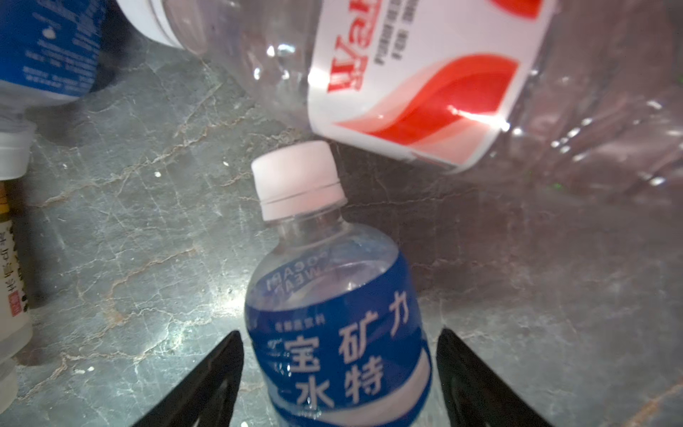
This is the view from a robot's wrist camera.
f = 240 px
Given 5.6 cm, is point (450, 298) nearer the camera than that?
no
Given 20 cm, is point (249, 292) nearer the camera than that?
yes
Given 30 cm, is point (137, 73) nearer the camera than that?
yes
Given 7 cm, is point (212, 253) nearer the camera than that?
no
Given 8 cm, is point (426, 288) nearer the camera than that?
no
Given 8 cm, is point (102, 174) nearer the camera than that?
no
Along the viewing direction, how far away is point (520, 311) (cm)? Tell me briefly.
Depth: 13 cm.
